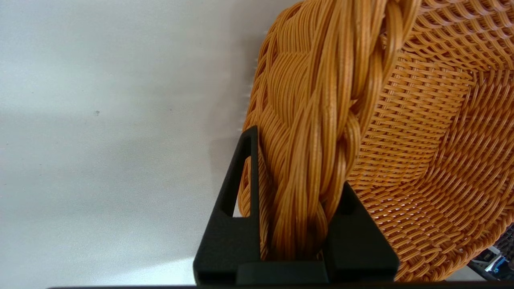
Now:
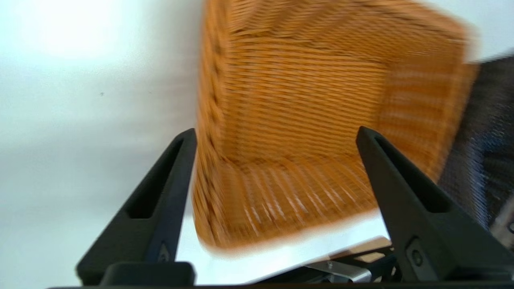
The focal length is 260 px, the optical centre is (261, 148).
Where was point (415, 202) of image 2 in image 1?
on the gripper
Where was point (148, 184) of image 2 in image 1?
on the gripper
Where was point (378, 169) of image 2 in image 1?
on the gripper
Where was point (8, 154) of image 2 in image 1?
out of view
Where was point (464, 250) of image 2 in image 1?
on the gripper
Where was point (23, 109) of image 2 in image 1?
out of view
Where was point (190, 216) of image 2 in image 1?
hidden
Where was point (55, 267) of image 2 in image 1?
out of view
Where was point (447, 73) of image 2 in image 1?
out of view
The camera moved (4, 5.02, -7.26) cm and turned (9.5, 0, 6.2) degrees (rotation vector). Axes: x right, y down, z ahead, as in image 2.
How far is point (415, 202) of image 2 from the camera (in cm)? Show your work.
Match in image 1: it moves with the camera, so can't triangulate
Depth by eye ~ 7.7 cm
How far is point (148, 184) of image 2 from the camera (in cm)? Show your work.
Match in image 1: it moves with the camera, so can't triangulate
Depth by eye ~ 8.6 cm
